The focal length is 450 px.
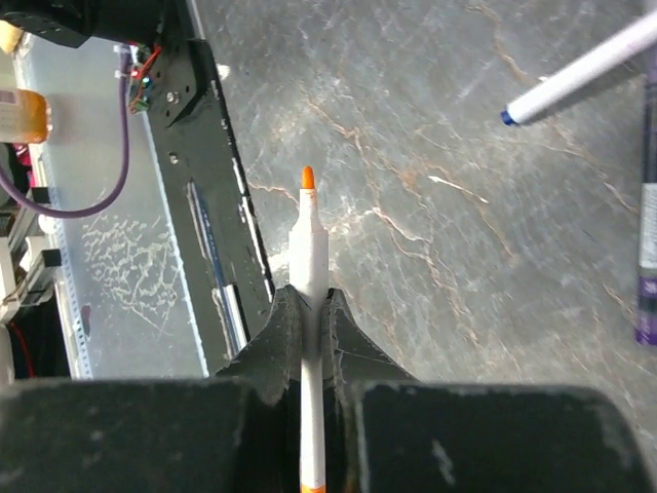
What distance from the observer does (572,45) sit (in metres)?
0.177

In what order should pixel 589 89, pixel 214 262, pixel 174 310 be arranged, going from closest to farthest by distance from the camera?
pixel 589 89, pixel 214 262, pixel 174 310

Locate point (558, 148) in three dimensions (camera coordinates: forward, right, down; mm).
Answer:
(184, 95, -40)

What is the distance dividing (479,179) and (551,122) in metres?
0.038

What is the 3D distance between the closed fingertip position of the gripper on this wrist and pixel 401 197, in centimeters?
11.0

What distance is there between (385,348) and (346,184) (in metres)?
0.099

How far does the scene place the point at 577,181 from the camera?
180 millimetres

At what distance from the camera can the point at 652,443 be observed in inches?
6.69

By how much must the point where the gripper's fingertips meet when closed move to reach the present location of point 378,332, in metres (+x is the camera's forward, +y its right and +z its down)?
(0.111, 0.033, 0.033)

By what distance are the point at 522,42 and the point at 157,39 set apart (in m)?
0.319

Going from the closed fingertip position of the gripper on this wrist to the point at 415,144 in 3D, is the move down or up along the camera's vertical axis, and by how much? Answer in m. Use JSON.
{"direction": "up", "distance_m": 0.070}

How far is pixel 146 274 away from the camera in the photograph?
0.472m

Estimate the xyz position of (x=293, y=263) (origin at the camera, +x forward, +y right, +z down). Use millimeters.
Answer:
(145, -12, 6)

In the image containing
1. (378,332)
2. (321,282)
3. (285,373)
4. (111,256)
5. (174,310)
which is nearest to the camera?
(285,373)

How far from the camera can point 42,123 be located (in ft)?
2.191

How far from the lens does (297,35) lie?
0.285m

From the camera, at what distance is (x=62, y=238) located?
2.253ft

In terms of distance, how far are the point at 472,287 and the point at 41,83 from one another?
2.503ft

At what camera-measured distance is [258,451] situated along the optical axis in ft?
0.145

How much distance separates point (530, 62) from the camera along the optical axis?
0.189m

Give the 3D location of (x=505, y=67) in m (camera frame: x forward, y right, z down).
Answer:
(0.196, 0.078, -0.079)

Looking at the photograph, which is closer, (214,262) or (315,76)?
(315,76)

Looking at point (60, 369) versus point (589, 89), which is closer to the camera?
point (589, 89)

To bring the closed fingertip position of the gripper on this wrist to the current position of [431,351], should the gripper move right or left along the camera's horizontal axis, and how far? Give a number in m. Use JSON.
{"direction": "right", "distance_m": 0.059}

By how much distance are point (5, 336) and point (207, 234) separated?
0.799 meters

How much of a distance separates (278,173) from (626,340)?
0.728 ft

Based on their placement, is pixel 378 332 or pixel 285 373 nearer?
pixel 285 373
